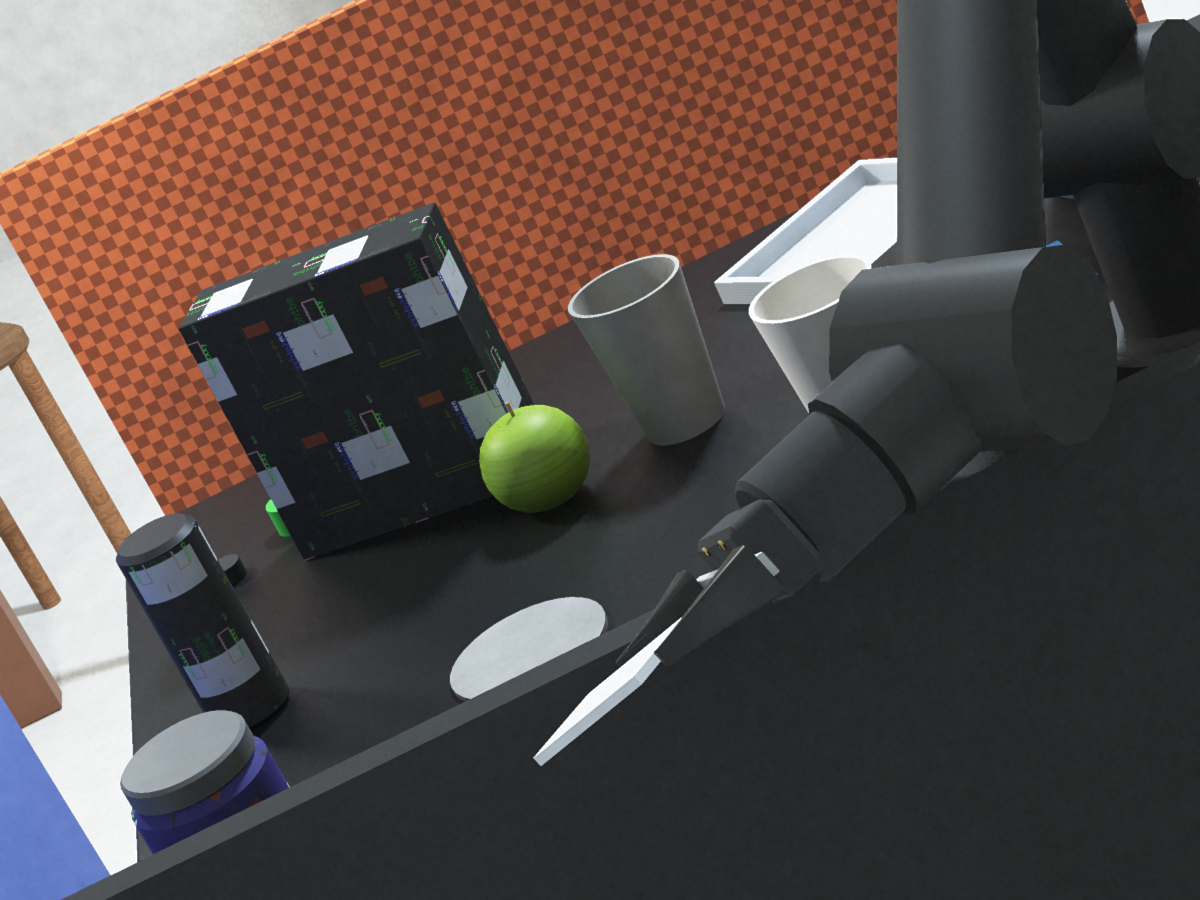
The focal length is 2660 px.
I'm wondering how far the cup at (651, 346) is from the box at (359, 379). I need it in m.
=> Approx. 0.2 m
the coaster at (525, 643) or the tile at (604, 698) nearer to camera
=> The tile
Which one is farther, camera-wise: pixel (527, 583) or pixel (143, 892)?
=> Pixel (527, 583)
